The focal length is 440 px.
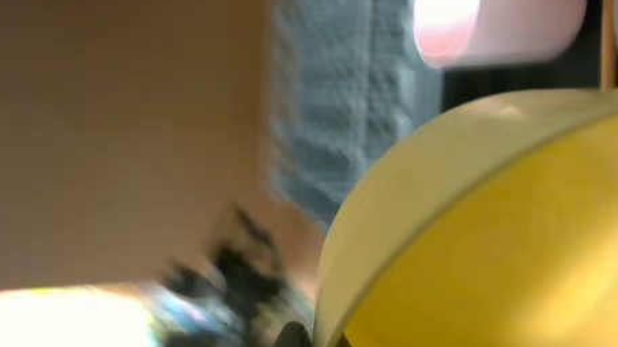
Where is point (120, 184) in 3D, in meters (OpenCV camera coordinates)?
(-0.391, 0.023, 0.915)

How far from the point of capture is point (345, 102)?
2.106ft

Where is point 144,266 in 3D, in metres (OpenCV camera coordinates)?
(-0.358, 0.202, 0.959)

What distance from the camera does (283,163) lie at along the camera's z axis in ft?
2.636

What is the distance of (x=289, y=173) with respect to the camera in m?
0.782

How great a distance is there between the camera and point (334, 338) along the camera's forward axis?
72 mm

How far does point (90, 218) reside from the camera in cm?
91.1

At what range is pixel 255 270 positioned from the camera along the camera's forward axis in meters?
0.508

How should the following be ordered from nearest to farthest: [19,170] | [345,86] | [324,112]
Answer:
1. [345,86]
2. [324,112]
3. [19,170]

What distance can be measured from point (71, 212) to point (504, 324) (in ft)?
3.058

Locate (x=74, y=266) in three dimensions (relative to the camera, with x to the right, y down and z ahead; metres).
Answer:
(-0.496, 0.196, 0.925)

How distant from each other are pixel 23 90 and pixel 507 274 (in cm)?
95.1

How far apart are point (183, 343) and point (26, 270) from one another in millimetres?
578

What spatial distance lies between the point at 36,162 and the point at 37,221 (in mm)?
119

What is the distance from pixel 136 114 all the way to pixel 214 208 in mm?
252

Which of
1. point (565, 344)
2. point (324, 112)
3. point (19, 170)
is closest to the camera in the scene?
point (565, 344)

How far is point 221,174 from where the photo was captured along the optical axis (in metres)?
0.957

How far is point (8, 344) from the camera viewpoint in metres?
1.005

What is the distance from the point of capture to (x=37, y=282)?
0.918m

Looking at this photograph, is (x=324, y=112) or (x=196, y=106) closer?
(x=324, y=112)

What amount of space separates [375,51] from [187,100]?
25.26 inches

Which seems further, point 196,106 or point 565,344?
point 196,106

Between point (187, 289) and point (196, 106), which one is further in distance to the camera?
point (196, 106)
